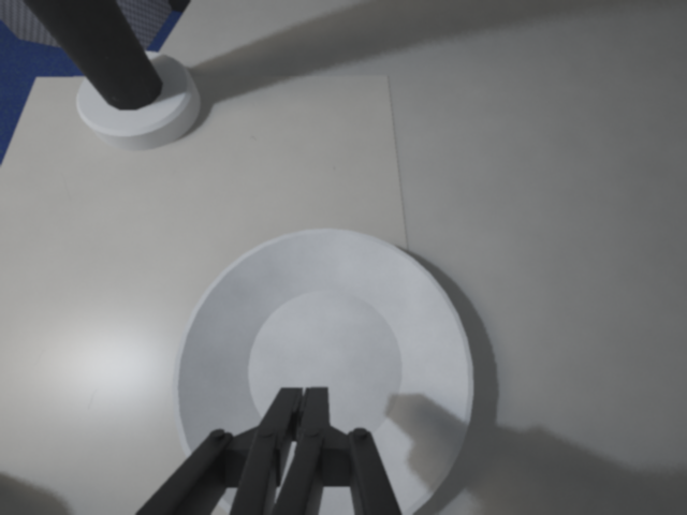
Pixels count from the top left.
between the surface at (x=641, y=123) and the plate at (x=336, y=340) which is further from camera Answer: The surface at (x=641, y=123).
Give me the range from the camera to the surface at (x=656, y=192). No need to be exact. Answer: 0.27 m.
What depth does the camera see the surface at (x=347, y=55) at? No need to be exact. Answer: 0.31 m.
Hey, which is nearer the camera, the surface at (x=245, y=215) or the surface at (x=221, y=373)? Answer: The surface at (x=221, y=373).
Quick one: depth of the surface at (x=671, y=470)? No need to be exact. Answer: 0.20 m.
